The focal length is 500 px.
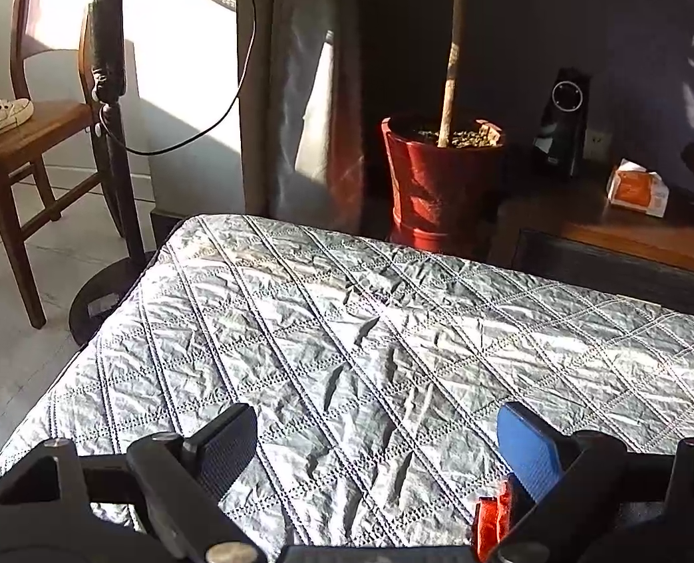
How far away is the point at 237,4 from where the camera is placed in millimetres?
825

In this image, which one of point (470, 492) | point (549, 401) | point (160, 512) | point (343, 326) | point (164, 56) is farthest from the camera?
point (164, 56)

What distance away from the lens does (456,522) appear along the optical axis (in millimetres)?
291

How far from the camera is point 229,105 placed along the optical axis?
95.8 cm

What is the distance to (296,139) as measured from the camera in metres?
1.03

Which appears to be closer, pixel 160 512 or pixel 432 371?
pixel 160 512

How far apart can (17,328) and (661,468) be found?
1244mm

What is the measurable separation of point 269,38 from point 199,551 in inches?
40.62

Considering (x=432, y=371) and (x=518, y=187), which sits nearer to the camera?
(x=432, y=371)

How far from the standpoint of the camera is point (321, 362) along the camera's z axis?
1.339 feet

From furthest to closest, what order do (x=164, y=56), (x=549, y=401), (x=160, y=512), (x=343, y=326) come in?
1. (x=164, y=56)
2. (x=343, y=326)
3. (x=549, y=401)
4. (x=160, y=512)

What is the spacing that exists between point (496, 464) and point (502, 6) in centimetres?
109.4

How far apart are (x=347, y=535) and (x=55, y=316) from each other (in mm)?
1012

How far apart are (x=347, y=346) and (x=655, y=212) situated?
0.87 m

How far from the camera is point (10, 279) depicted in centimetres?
113.6

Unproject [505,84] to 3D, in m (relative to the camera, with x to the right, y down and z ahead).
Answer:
(0.392, -0.502, 1.137)

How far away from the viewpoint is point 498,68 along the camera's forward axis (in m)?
1.12

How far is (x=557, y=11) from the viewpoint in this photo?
1.00 meters

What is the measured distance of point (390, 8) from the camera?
3.382 feet

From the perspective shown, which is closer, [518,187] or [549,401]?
[549,401]

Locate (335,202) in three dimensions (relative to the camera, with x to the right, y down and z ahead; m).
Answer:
(-0.026, -0.175, 1.093)

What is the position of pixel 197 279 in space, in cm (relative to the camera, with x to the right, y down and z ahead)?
(-15.0, -0.3, 48.5)

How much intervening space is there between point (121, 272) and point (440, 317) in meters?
0.88
